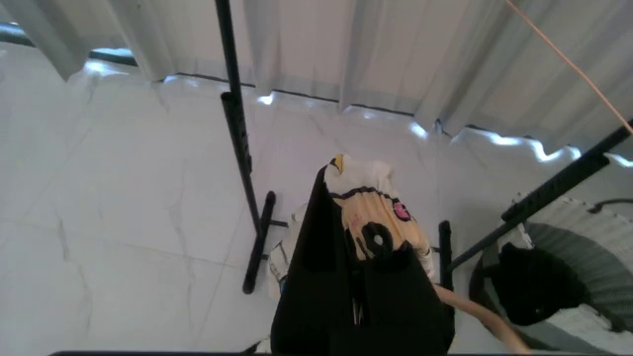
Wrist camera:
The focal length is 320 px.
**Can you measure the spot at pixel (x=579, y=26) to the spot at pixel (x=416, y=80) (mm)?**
581 millimetres

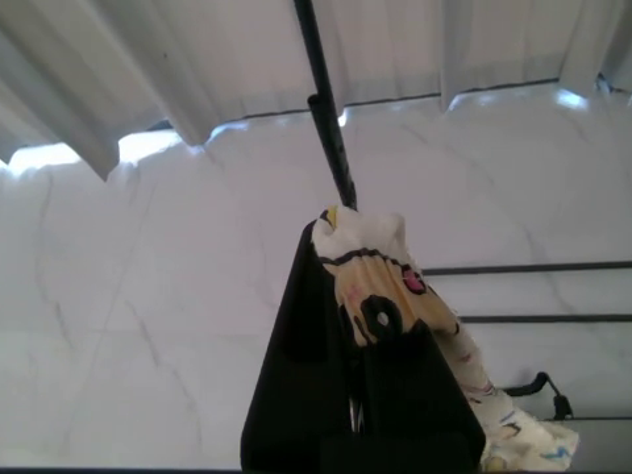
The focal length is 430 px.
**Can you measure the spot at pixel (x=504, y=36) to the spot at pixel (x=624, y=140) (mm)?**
481 millimetres

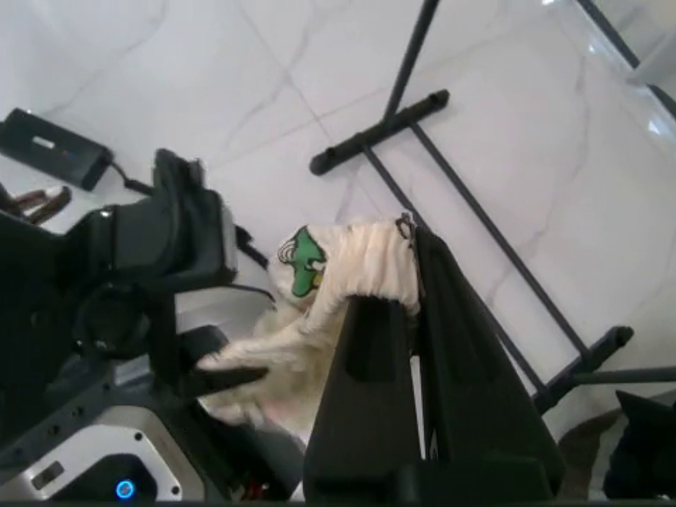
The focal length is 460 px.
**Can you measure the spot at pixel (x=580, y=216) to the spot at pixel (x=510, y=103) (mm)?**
349 millimetres

